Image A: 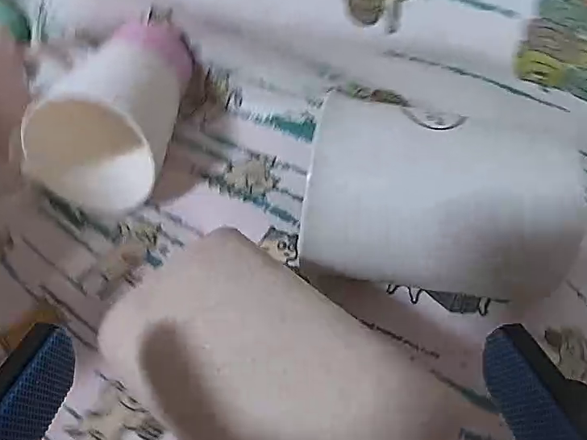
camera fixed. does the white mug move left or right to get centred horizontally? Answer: left
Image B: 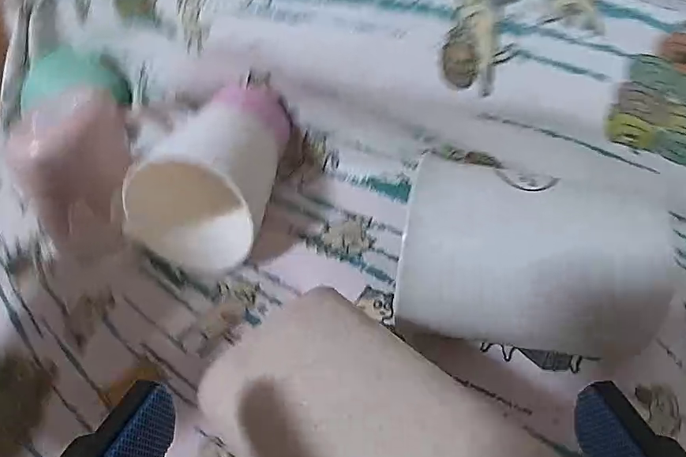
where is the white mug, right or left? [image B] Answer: right
